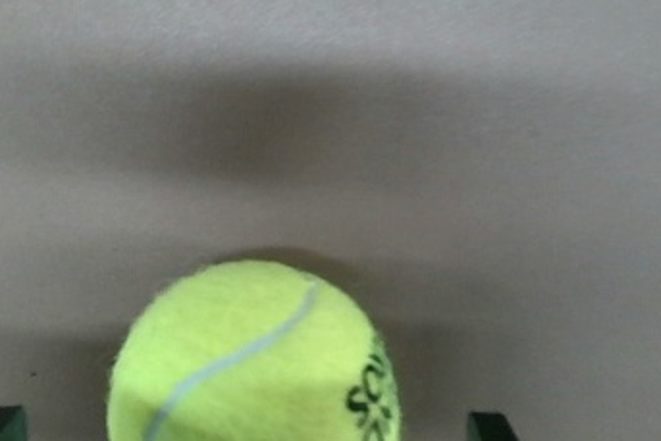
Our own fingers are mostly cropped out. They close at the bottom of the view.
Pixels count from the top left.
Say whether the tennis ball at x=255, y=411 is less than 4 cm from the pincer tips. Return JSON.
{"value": true}
